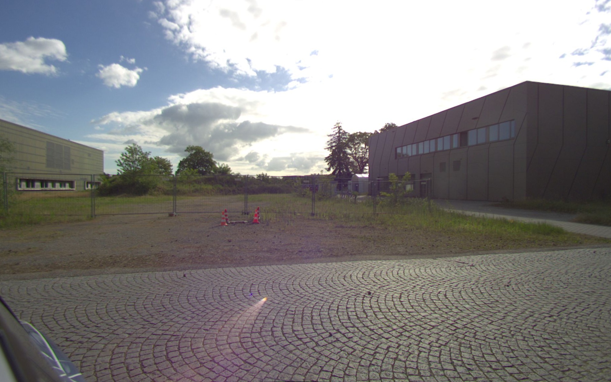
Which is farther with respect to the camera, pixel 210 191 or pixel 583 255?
pixel 210 191

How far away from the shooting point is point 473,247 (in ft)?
27.0

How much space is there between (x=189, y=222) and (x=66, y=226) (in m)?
4.42

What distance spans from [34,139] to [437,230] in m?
61.9

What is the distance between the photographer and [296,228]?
11.4 metres

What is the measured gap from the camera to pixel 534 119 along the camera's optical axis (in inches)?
1037

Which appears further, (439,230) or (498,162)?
(498,162)

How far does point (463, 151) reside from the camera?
33467 millimetres

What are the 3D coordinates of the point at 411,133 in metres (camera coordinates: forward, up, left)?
(42.64, 7.35, -14.84)

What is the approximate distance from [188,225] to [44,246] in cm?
473

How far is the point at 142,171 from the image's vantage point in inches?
2018

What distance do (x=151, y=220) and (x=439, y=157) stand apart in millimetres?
32536

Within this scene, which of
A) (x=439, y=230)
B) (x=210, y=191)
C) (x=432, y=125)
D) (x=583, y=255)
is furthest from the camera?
(x=210, y=191)

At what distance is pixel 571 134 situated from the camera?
90.2 feet

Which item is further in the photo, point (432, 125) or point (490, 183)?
point (432, 125)

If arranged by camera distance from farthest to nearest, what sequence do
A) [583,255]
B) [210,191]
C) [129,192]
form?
[210,191]
[129,192]
[583,255]

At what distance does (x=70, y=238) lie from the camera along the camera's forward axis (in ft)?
30.8

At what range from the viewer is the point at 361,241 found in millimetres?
9204

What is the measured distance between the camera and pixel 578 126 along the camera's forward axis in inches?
1088

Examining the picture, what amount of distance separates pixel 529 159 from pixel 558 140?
3.51 meters

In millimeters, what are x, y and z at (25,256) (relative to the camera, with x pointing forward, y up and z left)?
(6876, -1406, 5952)

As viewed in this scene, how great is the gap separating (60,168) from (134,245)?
6388cm

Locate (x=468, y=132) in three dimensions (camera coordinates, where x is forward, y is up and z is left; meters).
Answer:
(34.30, 6.04, -18.08)
